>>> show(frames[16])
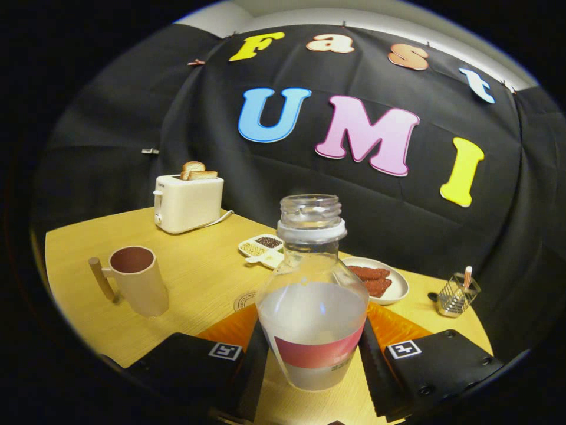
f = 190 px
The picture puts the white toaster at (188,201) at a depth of 0.50 m.
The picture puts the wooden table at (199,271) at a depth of 0.37 m.
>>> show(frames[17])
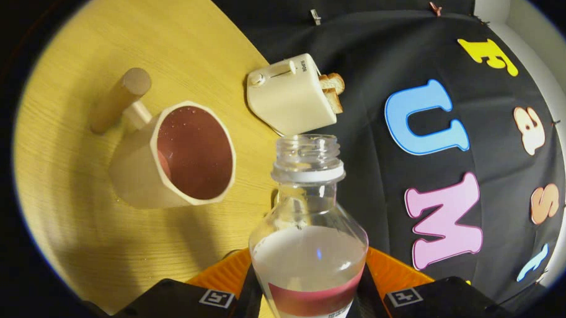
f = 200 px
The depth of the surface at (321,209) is 0.09 m.
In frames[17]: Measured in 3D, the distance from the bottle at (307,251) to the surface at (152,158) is 0.10 m.
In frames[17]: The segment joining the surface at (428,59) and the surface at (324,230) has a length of 0.99 m.
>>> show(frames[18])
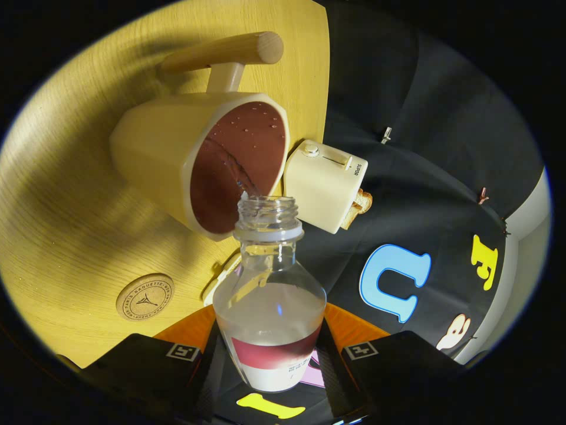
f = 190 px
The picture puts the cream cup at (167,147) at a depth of 0.05 m.
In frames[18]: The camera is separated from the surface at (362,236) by 0.70 m.
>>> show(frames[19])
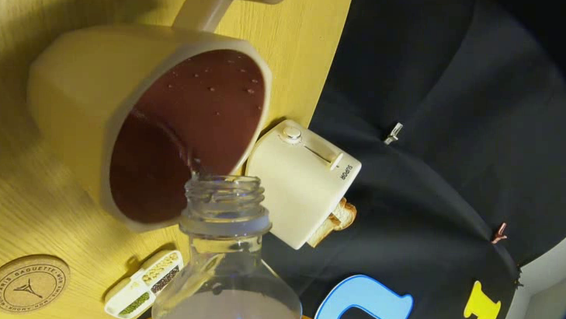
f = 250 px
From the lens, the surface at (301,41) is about 0.36 m away.
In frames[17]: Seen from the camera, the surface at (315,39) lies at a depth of 0.86 m.
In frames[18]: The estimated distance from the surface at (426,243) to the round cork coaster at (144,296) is 0.95 m.
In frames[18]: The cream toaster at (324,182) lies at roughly 0.36 m from the camera.
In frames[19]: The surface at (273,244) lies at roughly 0.67 m from the camera.
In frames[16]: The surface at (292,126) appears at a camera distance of 0.70 m.
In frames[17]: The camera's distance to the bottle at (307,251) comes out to 0.08 m.
